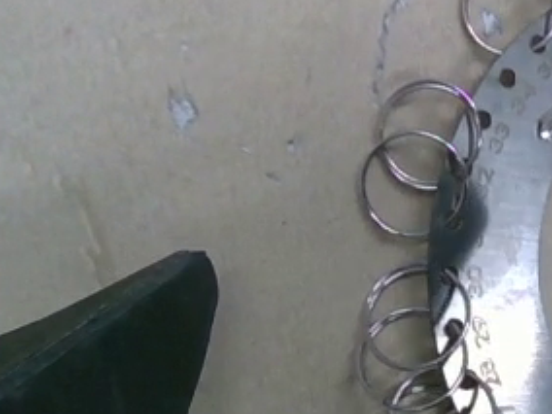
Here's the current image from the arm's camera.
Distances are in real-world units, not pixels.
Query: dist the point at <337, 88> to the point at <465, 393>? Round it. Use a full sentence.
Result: The estimated distance from the point at <465, 393> to the point at <337, 88> is 7 cm.
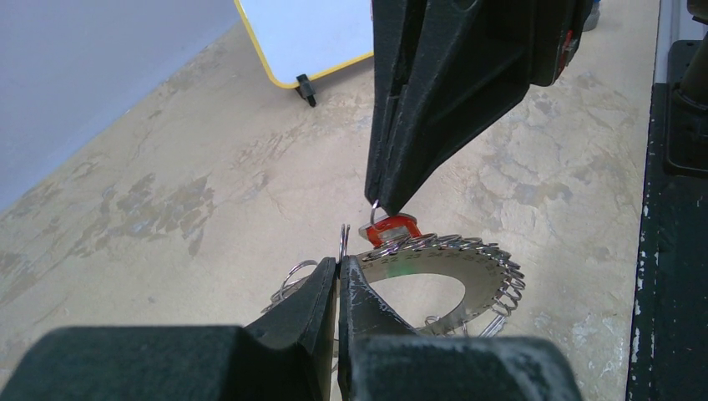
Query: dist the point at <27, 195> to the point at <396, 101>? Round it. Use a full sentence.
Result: The estimated distance from the point at <396, 101> to the point at <27, 195> is 60 cm.
